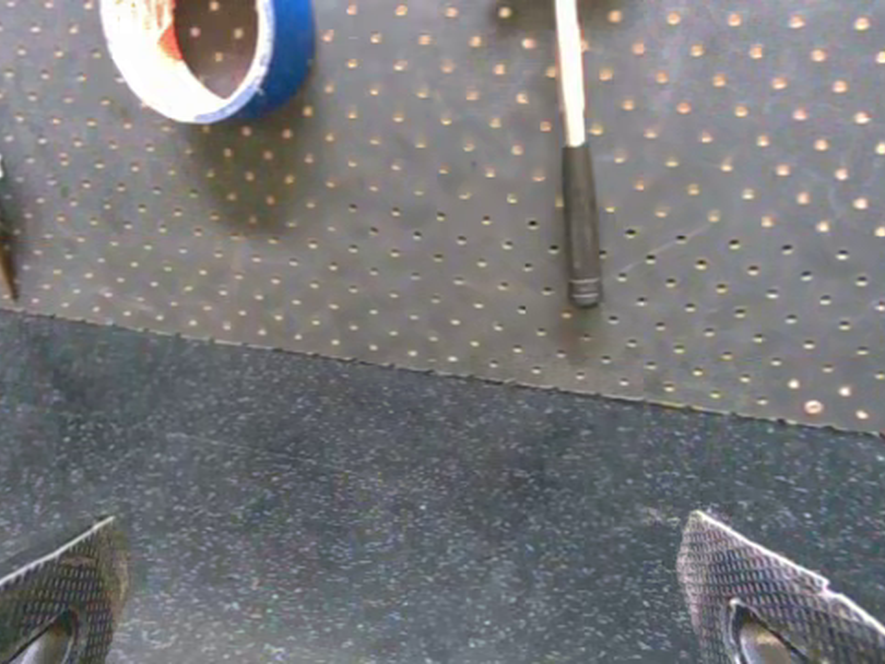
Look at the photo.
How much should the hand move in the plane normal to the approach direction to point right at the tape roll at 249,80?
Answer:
Left 78 millimetres / up 46 millimetres.
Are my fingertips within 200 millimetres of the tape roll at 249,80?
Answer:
Nope.
